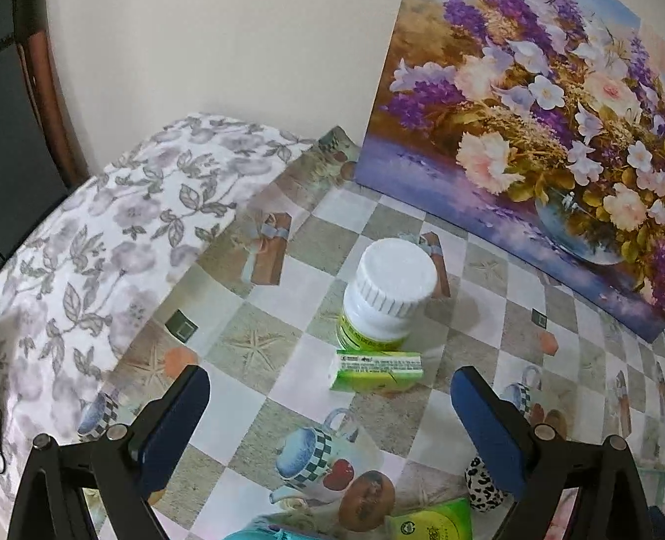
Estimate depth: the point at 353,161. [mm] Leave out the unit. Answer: 430
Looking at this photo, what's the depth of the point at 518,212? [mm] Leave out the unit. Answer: 323
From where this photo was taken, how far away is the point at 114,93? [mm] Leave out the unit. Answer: 558
